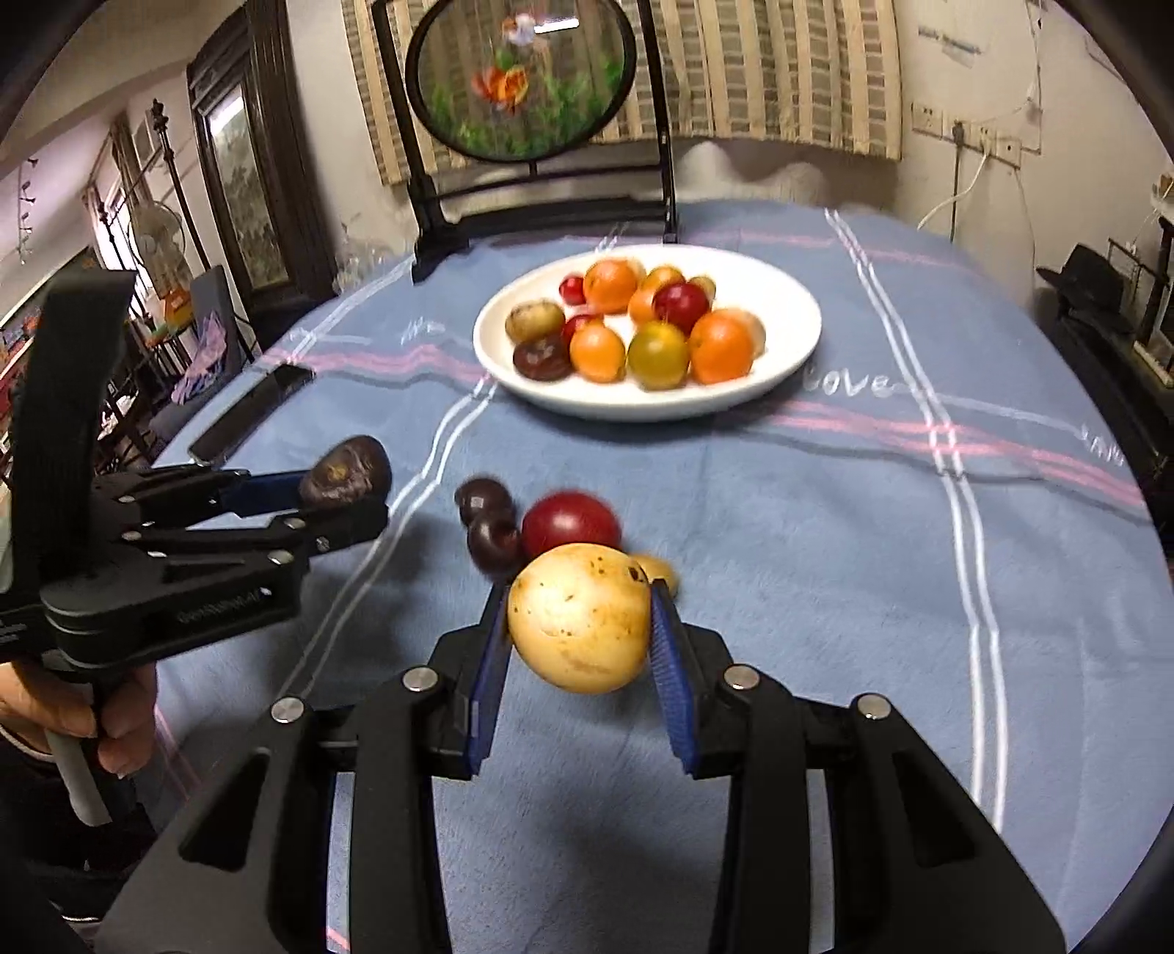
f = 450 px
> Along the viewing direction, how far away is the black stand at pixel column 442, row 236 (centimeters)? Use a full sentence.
Measured from the camera, the black stand at pixel column 442, row 236 is 57.1 centimeters away.
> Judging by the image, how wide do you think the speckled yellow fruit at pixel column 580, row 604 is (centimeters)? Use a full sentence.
Width-wise, the speckled yellow fruit at pixel column 580, row 604 comes in at 3.3 centimeters.
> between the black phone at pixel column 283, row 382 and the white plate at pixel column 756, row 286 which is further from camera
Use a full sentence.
Measured from the camera, the farther of the black phone at pixel column 283, row 382 and the white plate at pixel column 756, row 286 is the black phone.
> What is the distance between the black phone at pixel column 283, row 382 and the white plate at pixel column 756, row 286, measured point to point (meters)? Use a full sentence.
As the crow flies, the black phone at pixel column 283, row 382 to the white plate at pixel column 756, row 286 is 0.471 meters.
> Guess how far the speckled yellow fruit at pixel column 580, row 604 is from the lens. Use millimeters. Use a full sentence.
Along the camera's viewing axis, the speckled yellow fruit at pixel column 580, row 604 is 97 millimeters out.
